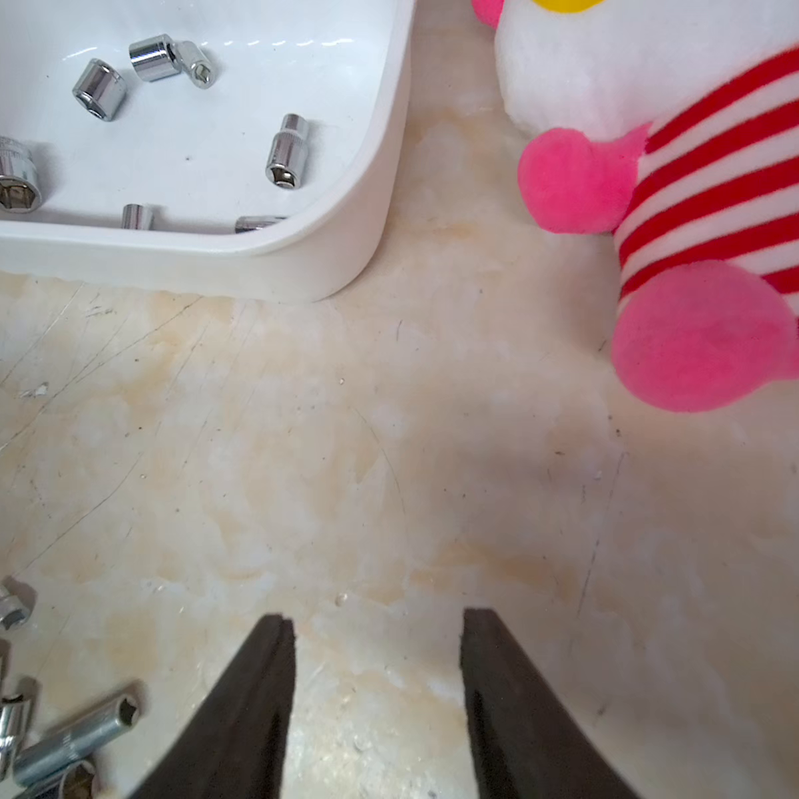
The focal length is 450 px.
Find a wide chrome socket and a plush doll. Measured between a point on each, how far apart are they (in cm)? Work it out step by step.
Wide chrome socket: pixel (98, 87), depth ≈ 24.2 cm
Plush doll: pixel (729, 140), depth ≈ 12.4 cm
Offset in the image plane ≈ 26.2 cm
Depth offset = 24.2 − 12.4 = 11.8 cm
Straight-line distance = √(offset in the image plane² + depth offset²) = √(26.2² + 11.8²) = 28.7 cm
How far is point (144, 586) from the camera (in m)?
0.187
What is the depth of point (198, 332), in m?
0.214
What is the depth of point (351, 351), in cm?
19.9
